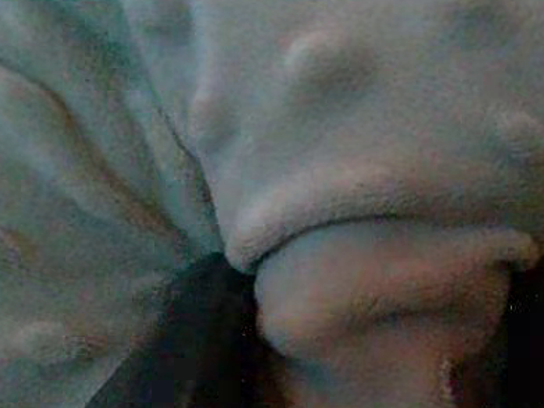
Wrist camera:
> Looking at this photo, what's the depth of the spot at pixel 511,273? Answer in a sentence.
The range from the camera to the spot at pixel 511,273 is 7.7 cm.
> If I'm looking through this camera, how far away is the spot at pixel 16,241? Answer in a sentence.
The spot at pixel 16,241 sits 8.9 cm from the camera.
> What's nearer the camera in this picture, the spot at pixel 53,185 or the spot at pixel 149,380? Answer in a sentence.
Between the spot at pixel 149,380 and the spot at pixel 53,185, the nearer to the camera turns out to be the spot at pixel 149,380.
